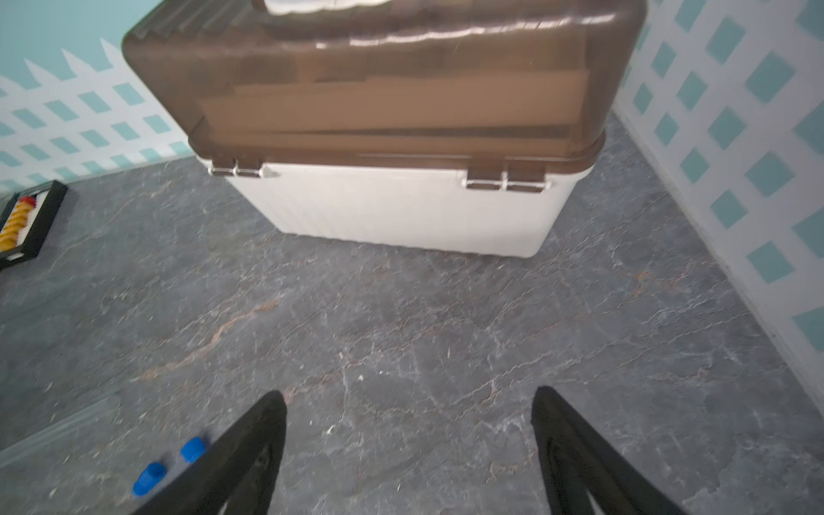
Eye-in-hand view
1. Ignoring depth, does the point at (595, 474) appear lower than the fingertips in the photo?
Yes.
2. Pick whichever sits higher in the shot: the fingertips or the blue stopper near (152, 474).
In the shot, the fingertips appear higher than the blue stopper near (152, 474).
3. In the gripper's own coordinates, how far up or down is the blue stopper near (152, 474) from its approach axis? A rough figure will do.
You'd move 19 centimetres down.
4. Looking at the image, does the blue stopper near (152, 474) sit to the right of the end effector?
No
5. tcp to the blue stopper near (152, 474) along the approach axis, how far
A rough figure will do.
That'd be 8 centimetres.
